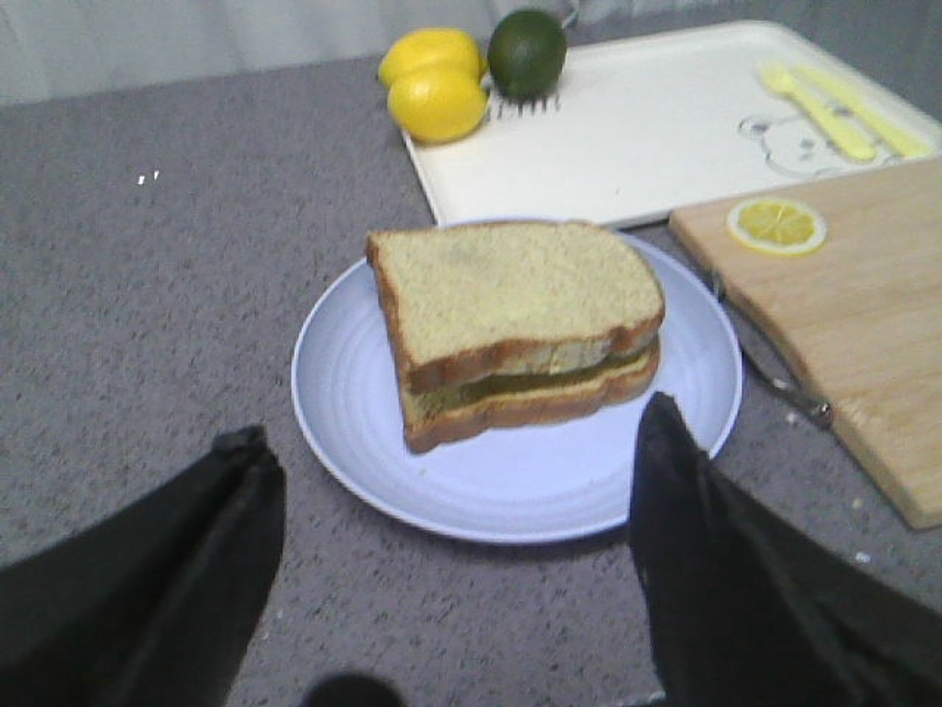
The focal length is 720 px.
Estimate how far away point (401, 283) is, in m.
0.359
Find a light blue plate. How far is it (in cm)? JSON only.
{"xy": [355, 427], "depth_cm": 36.2}
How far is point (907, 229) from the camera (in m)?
0.439
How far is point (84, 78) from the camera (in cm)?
68.2
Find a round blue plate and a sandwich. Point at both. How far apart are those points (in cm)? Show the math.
Round blue plate: pixel (346, 399), depth ≈ 37.5 cm
Sandwich: pixel (518, 329), depth ≈ 33.3 cm
Offset across the image ≈ 9.5 cm
Depth offset = 37.5 - 33.3 = 4.2 cm
Straight-line distance = √(offset across the image² + depth offset²) = √(9.5² + 4.2²) = 10.4 cm
